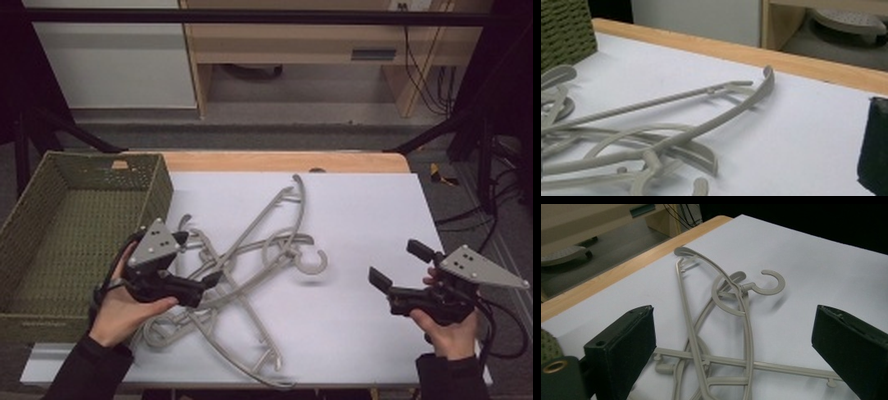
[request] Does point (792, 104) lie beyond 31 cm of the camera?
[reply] yep
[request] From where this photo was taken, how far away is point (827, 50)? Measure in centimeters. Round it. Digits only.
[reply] 184
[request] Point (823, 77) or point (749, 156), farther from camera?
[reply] point (823, 77)
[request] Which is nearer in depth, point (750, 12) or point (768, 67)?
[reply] point (768, 67)
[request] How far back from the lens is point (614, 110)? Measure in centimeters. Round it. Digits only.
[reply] 43
